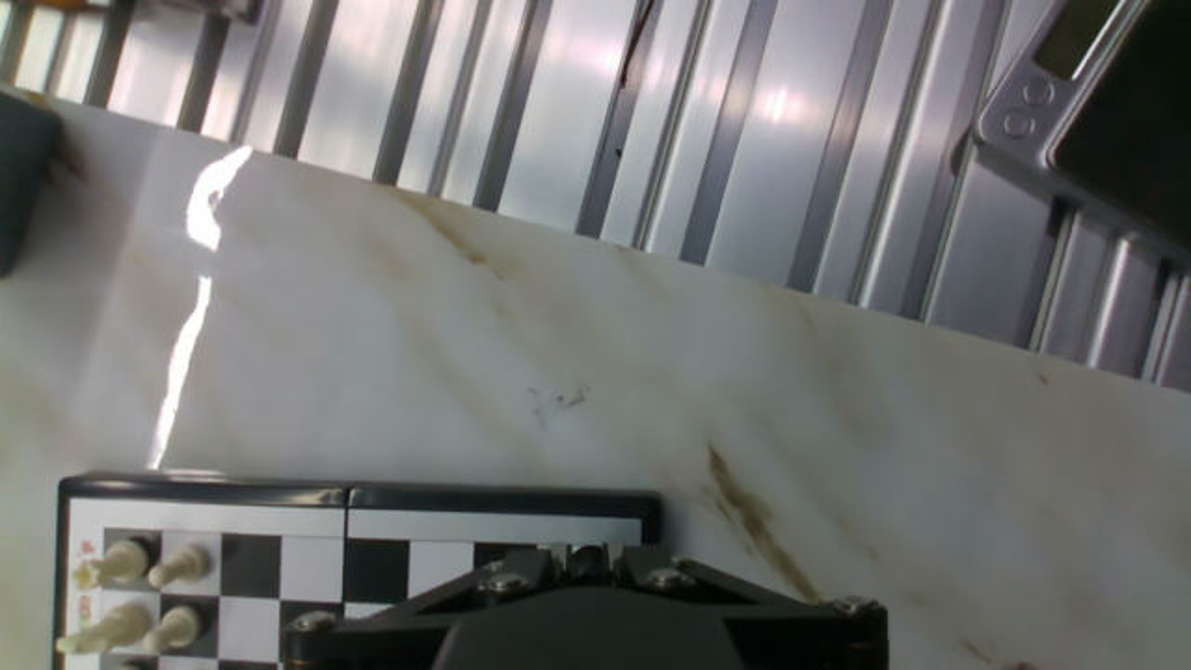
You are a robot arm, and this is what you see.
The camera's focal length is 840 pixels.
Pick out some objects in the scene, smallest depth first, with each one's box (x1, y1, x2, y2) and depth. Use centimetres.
1. silver digital scale: [975, 0, 1191, 262]; 27.7 cm
2. white chess piece: [56, 603, 151, 653]; 28.9 cm
3. white chess piece: [143, 605, 201, 653]; 28.9 cm
4. white chess piece: [147, 545, 210, 588]; 29.0 cm
5. white chess piece: [73, 540, 151, 590]; 29.2 cm
6. black and white chessboard: [54, 475, 661, 670]; 29.4 cm

